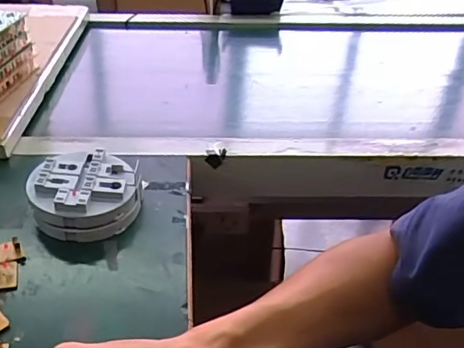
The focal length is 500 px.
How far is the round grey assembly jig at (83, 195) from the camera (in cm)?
48.9
